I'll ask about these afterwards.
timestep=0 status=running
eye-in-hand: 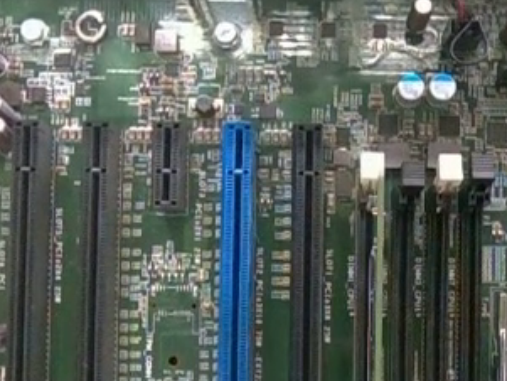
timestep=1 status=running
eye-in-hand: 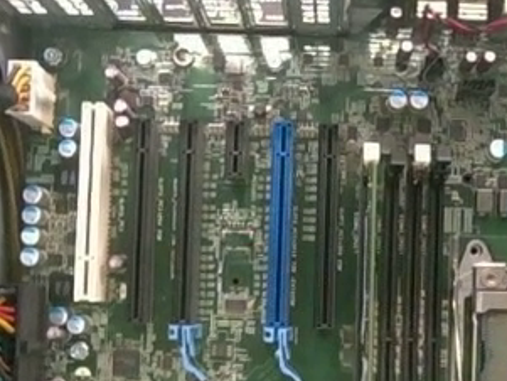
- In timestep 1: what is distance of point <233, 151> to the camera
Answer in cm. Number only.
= 30.3
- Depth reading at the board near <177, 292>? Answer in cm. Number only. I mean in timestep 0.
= 20.5
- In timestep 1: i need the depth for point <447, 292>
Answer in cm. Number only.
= 29.0
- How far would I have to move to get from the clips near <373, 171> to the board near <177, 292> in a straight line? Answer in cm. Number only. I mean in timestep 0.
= 7.0
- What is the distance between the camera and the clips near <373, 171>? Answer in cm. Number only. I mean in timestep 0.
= 18.6
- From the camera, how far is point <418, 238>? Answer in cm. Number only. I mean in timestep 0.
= 19.8
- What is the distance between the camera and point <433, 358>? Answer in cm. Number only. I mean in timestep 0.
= 19.1
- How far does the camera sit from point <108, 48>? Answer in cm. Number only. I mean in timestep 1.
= 32.7
